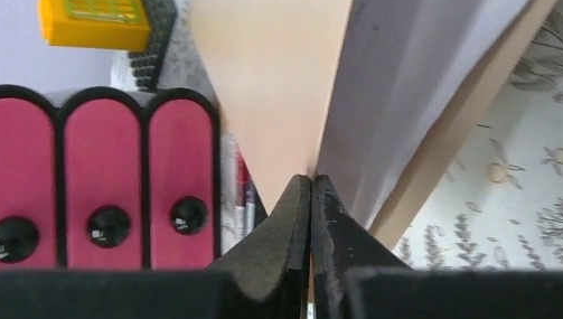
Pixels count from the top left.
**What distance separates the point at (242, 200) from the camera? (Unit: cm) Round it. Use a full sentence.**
The point at (242, 200) is at a depth of 37 cm.

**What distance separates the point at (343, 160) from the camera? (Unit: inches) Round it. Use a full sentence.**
From the lens, the point at (343, 160) is about 6 in away.

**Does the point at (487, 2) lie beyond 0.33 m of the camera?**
No.

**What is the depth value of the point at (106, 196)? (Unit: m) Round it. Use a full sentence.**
The camera is separated from the point at (106, 196) by 0.36 m.

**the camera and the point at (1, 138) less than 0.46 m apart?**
Yes.

